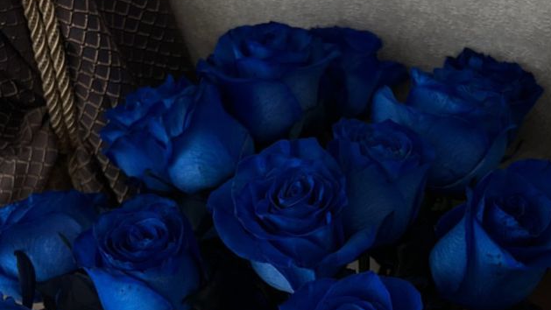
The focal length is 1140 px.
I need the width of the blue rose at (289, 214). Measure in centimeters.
Around 7 cm.

